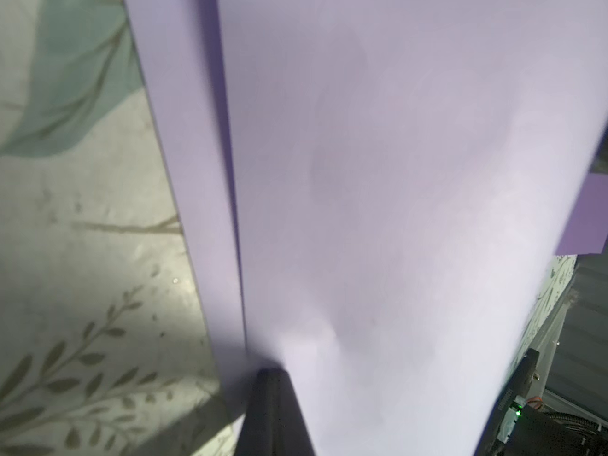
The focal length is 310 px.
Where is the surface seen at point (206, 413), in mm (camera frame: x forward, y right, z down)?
(86, -27, 48)

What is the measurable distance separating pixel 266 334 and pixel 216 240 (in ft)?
0.108

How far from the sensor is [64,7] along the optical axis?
0.042 meters

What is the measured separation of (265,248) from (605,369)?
78.3cm

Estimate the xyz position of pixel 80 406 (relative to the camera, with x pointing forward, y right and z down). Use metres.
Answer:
(0.061, -0.047, 0.035)

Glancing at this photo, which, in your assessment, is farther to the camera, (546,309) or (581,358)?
(581,358)

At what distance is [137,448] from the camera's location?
7.4 cm

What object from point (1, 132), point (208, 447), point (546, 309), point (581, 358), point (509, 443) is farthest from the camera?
point (581, 358)

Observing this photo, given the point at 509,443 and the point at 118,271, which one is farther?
the point at 509,443

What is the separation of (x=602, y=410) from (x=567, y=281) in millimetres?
301

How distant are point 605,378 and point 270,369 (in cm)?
77.4

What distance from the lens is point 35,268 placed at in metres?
0.049

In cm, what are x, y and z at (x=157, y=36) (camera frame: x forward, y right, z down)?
(5.1, -2.7, -3.2)

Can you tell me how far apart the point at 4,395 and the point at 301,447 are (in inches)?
2.27

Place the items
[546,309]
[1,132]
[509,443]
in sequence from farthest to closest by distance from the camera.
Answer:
[546,309], [509,443], [1,132]

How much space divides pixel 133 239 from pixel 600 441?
48.0 cm

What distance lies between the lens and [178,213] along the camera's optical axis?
6.4cm

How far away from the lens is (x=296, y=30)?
5.7cm

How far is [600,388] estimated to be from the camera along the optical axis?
0.634 metres

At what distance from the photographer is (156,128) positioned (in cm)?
5.6

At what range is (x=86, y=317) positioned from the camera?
5.7 cm

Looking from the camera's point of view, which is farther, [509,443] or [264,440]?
[509,443]

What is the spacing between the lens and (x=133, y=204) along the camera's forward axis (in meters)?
0.057
